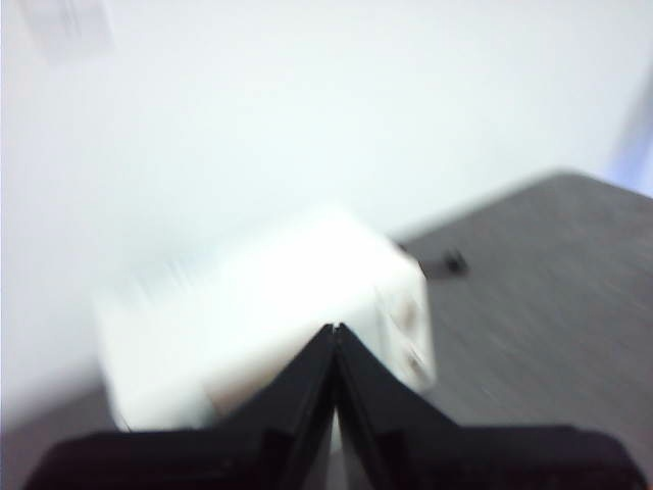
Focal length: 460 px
Where does the oven at x=277, y=317 sit laterally compared with the fingertips, in cm? Answer: left by 6.5
Along the direction of approach, how far does the oven at x=277, y=317 lie ahead of the tips, in cm? Just the number. Answer: 34.6
